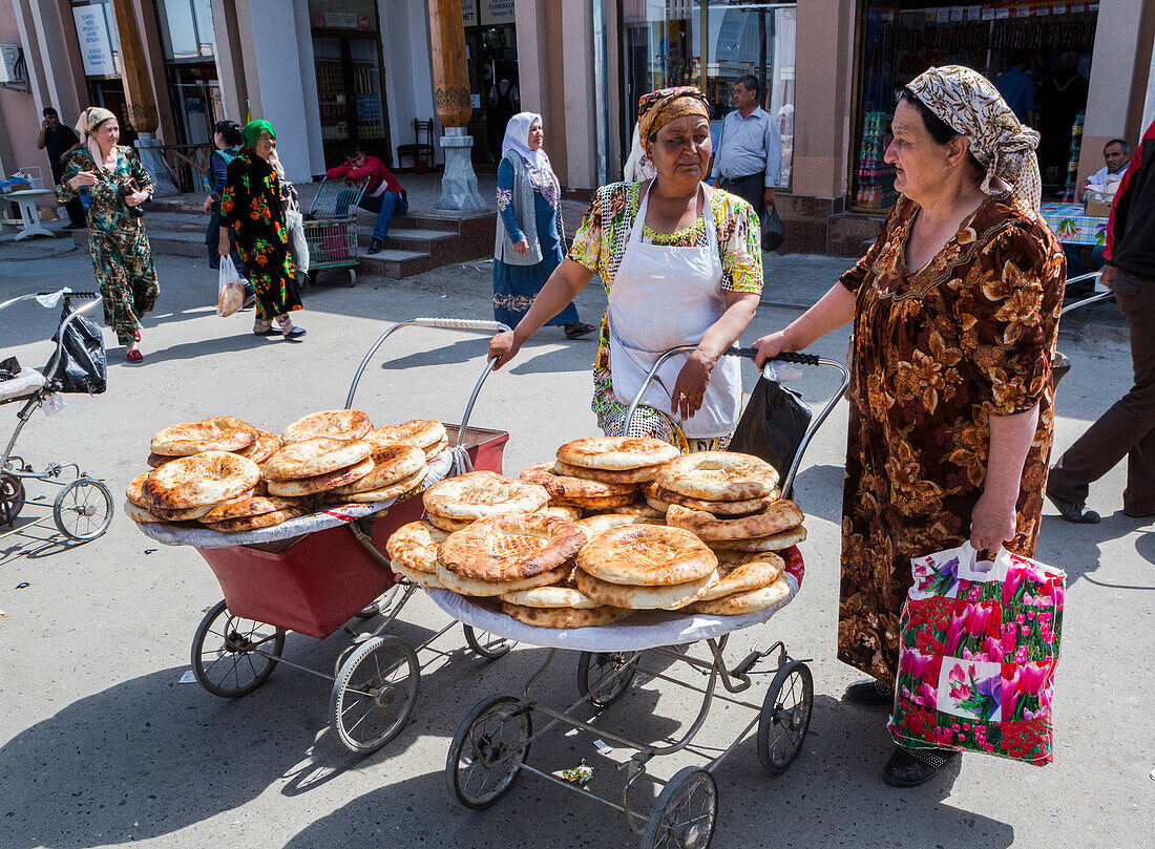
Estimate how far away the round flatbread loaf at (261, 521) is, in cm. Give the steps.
Endpoints: (211, 529), (304, 512)
Physical size ≈ 28.5 cm
Size in the image = √((304 − 211)² + (529 − 512)²) = 95 px
Focal length ≈ 880 px
Depth = focal length × physical size / size in the image = 880 × 28.5 / 95 = 264.0 cm
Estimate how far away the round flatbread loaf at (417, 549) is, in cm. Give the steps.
Endpoints: (387, 540), (436, 558)
Physical size ≈ 15.0 cm
Size in the image = √((436 − 387)² + (558 − 540)²) = 52 px
Depth = focal length × physical size / size in the image = 880 × 15.0 / 52 = 253.8 cm
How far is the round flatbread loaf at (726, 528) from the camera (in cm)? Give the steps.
Endpoints: (666, 524), (803, 517)
Physical size ≈ 38.1 cm
Size in the image = √((803 − 666)² + (524 − 517)²) = 137 px
Depth = focal length × physical size / size in the image = 880 × 38.1 / 137 = 244.7 cm
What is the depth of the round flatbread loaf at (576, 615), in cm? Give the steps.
Endpoints: (500, 607), (633, 613)
Physical size ≈ 32.9 cm
Size in the image = √((633 − 500)² + (613 − 607)²) = 133 px
Depth = focal length × physical size / size in the image = 880 × 32.9 / 133 = 217.7 cm
